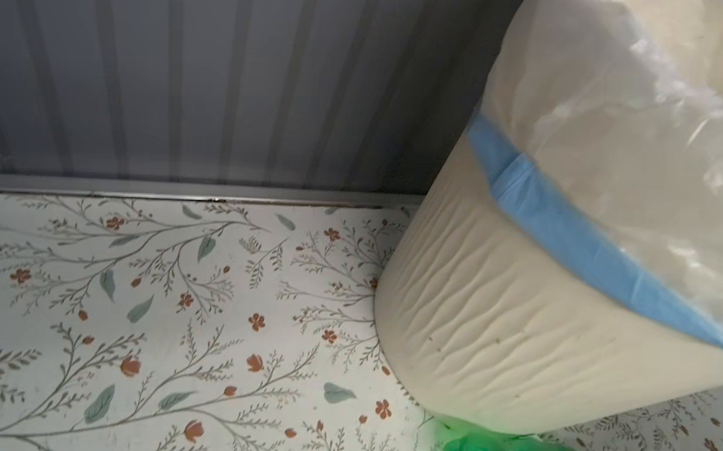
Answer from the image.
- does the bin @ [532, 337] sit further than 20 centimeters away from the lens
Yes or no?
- Yes.
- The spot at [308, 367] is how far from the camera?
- Around 36.5 centimeters.
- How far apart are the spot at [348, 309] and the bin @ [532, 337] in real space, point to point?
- roughly 19.5 centimeters
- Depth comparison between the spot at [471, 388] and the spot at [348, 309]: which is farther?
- It's the spot at [348, 309].
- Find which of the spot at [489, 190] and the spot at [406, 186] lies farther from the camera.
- I think the spot at [406, 186].
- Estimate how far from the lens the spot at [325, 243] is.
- Looks like 46.4 centimeters.
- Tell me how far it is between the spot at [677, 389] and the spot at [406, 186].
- About 38.4 centimeters apart.
